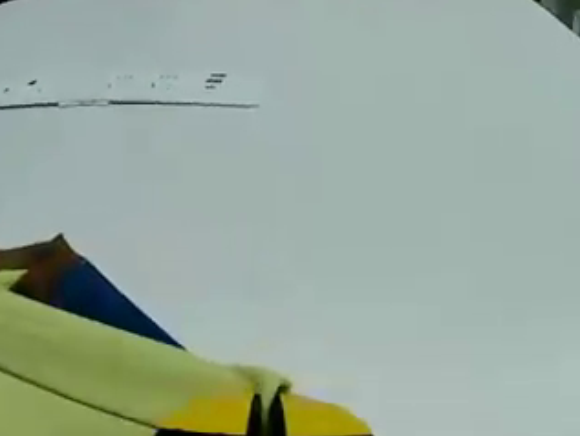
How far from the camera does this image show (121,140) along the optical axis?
232mm

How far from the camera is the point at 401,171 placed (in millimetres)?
209

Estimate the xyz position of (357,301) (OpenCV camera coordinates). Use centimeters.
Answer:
(2.8, 3.4, 15.3)

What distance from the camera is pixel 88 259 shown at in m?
0.17

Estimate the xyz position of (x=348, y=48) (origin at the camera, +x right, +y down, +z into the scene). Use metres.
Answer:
(0.056, -0.154, 0.327)

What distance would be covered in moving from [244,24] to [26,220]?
11.94 inches

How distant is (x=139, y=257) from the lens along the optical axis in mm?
168

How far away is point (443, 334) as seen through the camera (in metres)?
0.14

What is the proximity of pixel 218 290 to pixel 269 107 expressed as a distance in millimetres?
144

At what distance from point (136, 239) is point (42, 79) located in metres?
0.27

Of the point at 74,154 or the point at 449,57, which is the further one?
the point at 449,57

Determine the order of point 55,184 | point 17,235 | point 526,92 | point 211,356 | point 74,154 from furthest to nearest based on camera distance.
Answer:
point 526,92
point 74,154
point 55,184
point 17,235
point 211,356

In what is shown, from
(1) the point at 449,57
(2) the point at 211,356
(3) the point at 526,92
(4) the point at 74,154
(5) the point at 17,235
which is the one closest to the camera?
(2) the point at 211,356

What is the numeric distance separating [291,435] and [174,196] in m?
0.14

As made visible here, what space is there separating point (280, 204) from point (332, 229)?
0.03 m

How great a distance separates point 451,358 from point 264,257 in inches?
3.54

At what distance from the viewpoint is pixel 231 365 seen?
5.28 inches

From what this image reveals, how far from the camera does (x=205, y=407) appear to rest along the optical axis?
3.75 inches

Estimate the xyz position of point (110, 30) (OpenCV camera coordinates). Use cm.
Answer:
(-21.8, -23.3, 39.8)

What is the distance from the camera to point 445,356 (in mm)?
135

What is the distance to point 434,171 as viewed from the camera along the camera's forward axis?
20.8cm

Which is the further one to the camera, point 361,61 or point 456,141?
point 361,61

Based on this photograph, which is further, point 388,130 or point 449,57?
point 449,57
